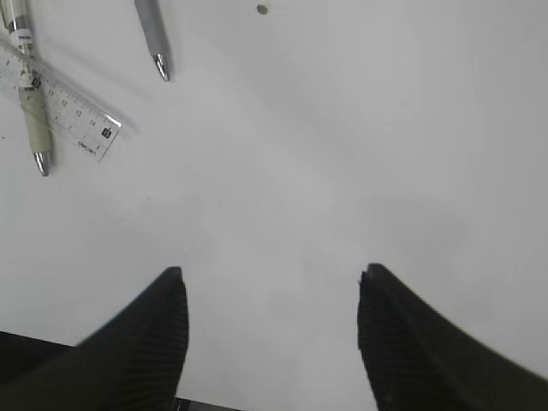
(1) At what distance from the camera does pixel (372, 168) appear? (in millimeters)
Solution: Its depth is about 284 millimeters.
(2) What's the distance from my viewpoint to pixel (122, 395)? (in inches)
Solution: Depth: 3 inches.
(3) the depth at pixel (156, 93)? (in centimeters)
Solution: Around 27 centimeters.
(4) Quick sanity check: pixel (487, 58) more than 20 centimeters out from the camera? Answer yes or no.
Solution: Yes.
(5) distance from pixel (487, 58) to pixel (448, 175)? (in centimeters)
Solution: Best guess: 8 centimeters.
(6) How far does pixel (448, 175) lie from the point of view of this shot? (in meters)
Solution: Estimated at 0.29 meters.
